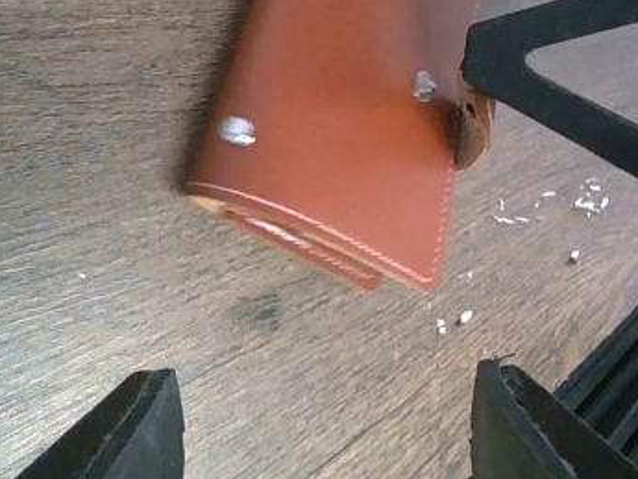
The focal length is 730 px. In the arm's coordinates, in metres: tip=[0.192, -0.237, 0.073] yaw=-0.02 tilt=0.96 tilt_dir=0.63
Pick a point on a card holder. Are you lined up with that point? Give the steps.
Card holder: at (346, 121)
Where the gripper would land if lowered vertically: (70, 349)
Offset right in the image ~ 0.062 m
Offset up in the image ~ 0.048 m
Image right, in the arm's axes = (cos(yaw), sin(yaw)) = (cos(-0.02), sin(-0.02)) = (1.000, -0.020)
Image up, in the arm's axes = (-sin(yaw), cos(yaw)) = (0.020, 1.000)
Move = offset right * image right + offset up * image up = 0.062 * (1.000, -0.020) + 0.048 * (0.020, 1.000) = (0.063, 0.047) m
New position = tip + move = (0.192, -0.237) + (0.063, 0.047) = (0.255, -0.190) m
Length of the move = sqrt(0.063**2 + 0.047**2) = 0.079 m
Lined up (within 0.02 m)? 0.079 >= 0.02, so no
